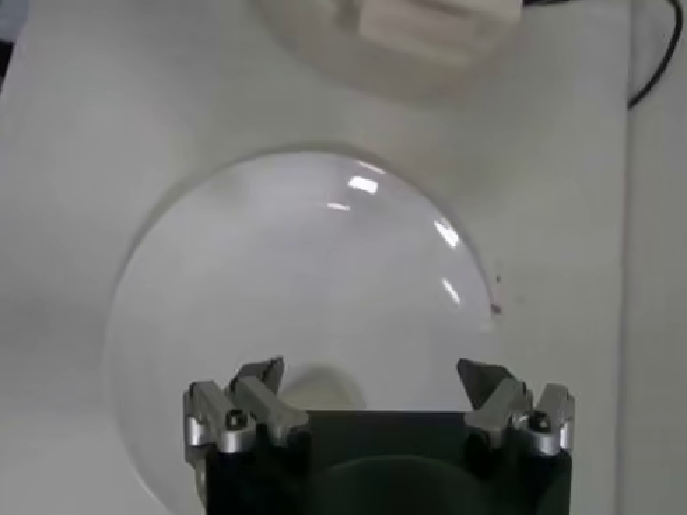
How do point [612, 219] and the plate at pixel [248, 280] compare, which is closer to the camera? Return JSON.
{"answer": "plate at pixel [248, 280]"}

How far is point [111, 384] from me, looking through this camera? In cm, please. Return JSON.
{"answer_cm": 33.6}

For this image, determine the depth of point [511, 108]. In cm, please. Return JSON.
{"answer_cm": 47.3}

Checking: how far is point [469, 193] from my camera right now? In cm, please. Return JSON.
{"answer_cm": 44.7}

What distance separates point [543, 149] from the camera? In cm, please. Return JSON.
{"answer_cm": 47.6}

camera to point [535, 281] distance pls
In cm, please. Return JSON.
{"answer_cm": 45.1}

